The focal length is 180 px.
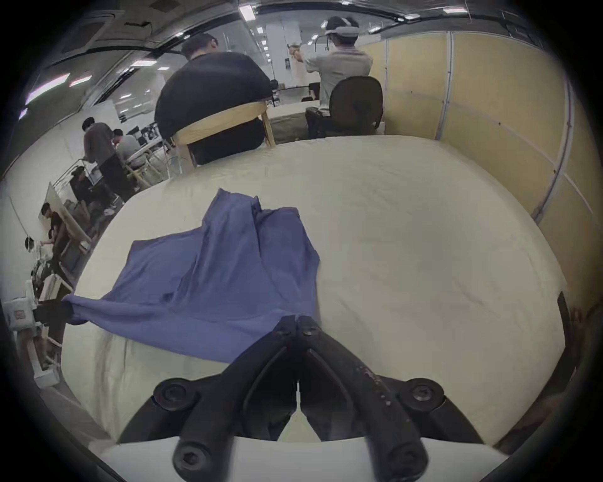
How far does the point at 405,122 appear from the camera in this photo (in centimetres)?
137.5

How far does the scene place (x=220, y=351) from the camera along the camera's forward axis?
0.701ft

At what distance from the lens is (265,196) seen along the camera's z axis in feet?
1.544

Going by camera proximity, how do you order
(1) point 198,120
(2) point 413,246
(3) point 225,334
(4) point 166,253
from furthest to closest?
(1) point 198,120
(4) point 166,253
(2) point 413,246
(3) point 225,334

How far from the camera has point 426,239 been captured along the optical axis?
0.306 m

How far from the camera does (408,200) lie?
0.390 meters

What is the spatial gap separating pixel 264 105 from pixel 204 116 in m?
0.313

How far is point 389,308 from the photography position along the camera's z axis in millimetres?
237

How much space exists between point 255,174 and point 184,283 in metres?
0.430

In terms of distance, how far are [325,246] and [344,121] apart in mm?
1111

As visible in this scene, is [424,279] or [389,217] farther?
[389,217]

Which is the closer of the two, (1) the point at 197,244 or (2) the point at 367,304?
(2) the point at 367,304

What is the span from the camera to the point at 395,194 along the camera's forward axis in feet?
1.355

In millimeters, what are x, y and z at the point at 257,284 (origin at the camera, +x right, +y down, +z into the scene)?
(-71, 68, 273)

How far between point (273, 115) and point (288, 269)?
6.112 ft

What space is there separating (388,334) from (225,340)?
8.96 inches

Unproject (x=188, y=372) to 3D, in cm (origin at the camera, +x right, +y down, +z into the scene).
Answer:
(-18.0, 21.1, 19.6)

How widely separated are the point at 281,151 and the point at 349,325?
71.8cm

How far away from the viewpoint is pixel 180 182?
0.692 meters

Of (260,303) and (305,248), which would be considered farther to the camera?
(305,248)

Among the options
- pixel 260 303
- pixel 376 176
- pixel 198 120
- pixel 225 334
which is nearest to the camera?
pixel 225 334

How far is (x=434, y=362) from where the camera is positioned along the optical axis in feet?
0.545

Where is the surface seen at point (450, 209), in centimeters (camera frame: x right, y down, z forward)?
(38.6, -8.2, 35.1)
